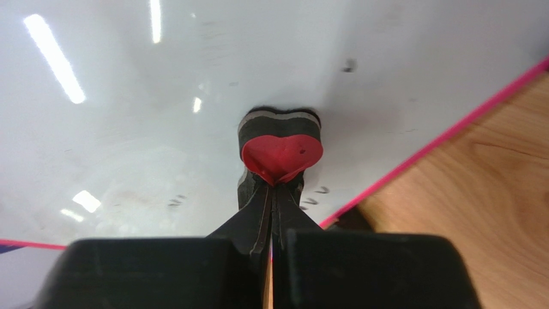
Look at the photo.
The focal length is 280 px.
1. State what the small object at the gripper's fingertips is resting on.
the glossy white board
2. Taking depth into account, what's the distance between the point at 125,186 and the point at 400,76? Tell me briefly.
Approximately 17.2 centimetres.
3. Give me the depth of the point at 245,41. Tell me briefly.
Depth: 11.6 centimetres.
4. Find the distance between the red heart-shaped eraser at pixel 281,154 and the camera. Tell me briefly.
Close to 13.3 centimetres.
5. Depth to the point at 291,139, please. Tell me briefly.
Depth: 12.8 centimetres.
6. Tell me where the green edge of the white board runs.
The board's visible edge is pink, not green, and it runs diagonally along the right side, with another bit at the lower left.
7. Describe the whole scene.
A close view looks down on a glossy white board with a bright pink edge, lying over a wood-grain surface. A small dark object with a red heart-shaped part sits on the board, right at the tips of black gripper fingers. There are dark smudges on the board and bright reflections on its left side.
